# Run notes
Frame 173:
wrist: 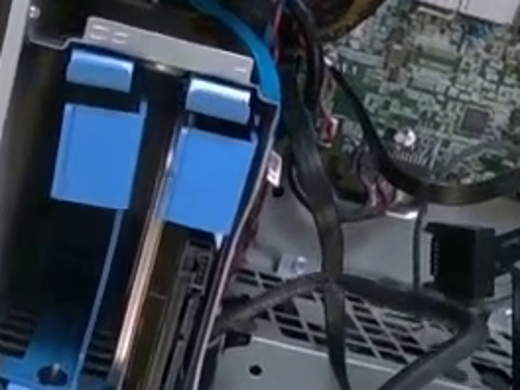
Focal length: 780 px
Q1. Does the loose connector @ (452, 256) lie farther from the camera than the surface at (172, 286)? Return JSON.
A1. {"answer": false}

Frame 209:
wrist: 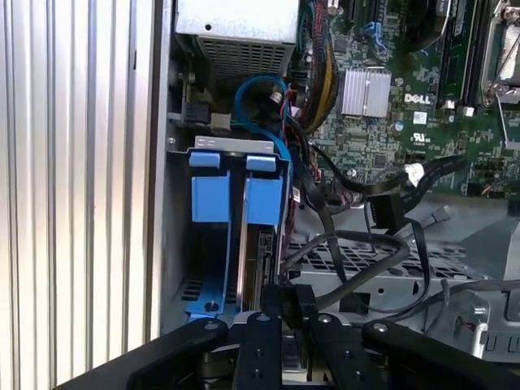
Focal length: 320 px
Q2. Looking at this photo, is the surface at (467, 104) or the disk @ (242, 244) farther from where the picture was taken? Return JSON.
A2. {"answer": "surface at (467, 104)"}

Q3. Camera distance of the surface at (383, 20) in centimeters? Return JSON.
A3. {"answer_cm": 30.0}

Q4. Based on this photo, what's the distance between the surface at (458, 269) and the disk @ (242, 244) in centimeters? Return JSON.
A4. {"answer_cm": 20.8}

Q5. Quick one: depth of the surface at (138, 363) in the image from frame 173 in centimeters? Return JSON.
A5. {"answer_cm": 22.2}

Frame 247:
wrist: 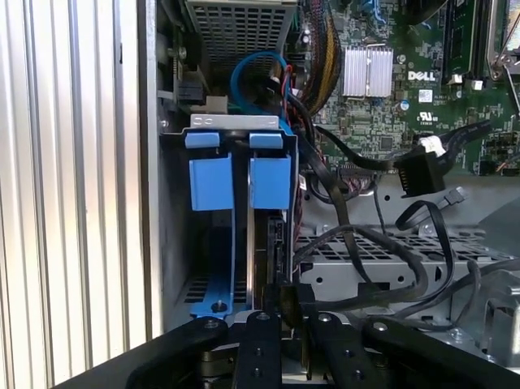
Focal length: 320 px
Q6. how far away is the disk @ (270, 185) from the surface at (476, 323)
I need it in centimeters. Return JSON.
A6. {"answer_cm": 16.9}

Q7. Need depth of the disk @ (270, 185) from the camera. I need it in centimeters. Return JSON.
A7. {"answer_cm": 16.4}

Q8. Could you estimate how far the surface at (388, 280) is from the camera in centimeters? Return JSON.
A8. {"answer_cm": 23.4}

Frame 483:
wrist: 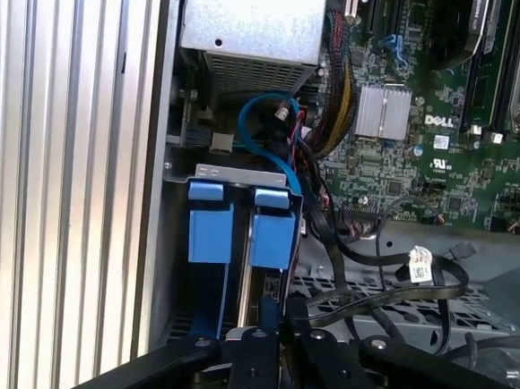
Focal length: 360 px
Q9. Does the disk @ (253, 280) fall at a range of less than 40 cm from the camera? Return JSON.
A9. {"answer": true}

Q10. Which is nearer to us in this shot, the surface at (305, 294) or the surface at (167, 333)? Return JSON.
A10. {"answer": "surface at (167, 333)"}

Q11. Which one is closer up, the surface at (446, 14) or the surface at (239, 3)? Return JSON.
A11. {"answer": "surface at (239, 3)"}

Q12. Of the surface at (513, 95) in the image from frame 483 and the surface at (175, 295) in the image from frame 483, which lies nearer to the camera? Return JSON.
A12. {"answer": "surface at (175, 295) in the image from frame 483"}

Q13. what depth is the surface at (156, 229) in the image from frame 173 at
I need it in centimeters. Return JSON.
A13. {"answer_cm": 21.4}

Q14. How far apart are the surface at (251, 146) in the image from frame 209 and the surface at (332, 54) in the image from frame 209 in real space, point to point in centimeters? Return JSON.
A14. {"answer_cm": 10.5}

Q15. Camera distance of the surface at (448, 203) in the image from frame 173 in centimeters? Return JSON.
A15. {"answer_cm": 35.6}

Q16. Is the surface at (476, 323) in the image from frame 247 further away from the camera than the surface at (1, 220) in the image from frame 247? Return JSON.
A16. {"answer": false}

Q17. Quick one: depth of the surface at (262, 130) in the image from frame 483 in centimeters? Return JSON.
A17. {"answer_cm": 25.2}

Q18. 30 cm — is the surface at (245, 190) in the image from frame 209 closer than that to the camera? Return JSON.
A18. {"answer": true}

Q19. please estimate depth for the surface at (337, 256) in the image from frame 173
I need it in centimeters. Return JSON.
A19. {"answer_cm": 25.7}

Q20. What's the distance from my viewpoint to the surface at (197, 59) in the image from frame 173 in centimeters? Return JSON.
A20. {"answer_cm": 20.1}

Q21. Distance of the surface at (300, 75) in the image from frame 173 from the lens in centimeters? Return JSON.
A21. {"answer_cm": 26.8}

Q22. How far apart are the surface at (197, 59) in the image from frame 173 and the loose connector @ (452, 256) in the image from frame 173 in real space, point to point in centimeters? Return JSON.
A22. {"answer_cm": 8.2}

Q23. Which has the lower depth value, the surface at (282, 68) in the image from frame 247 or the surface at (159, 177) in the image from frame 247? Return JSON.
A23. {"answer": "surface at (159, 177) in the image from frame 247"}

